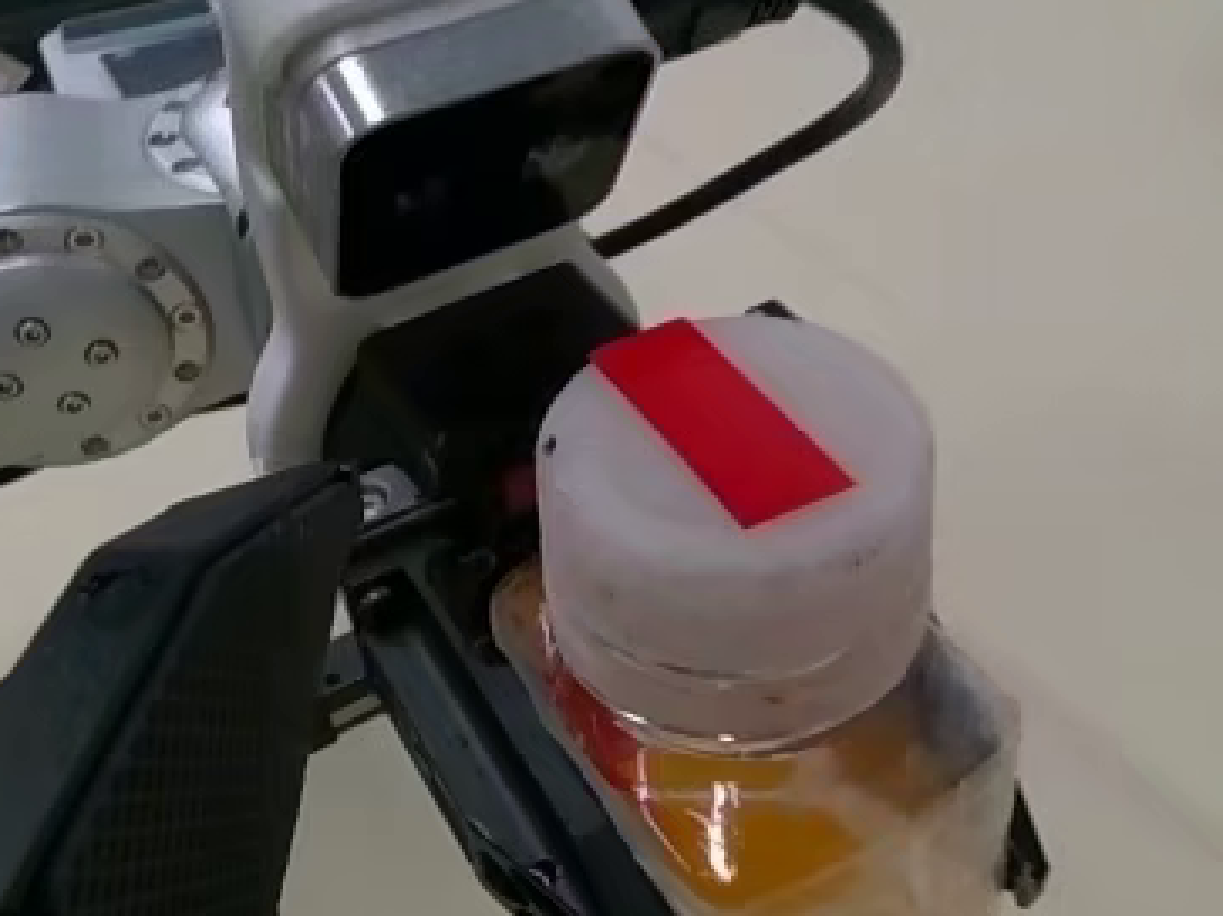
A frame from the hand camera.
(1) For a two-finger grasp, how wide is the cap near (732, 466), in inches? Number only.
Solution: 1.5
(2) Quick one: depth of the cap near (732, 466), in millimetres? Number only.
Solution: 131
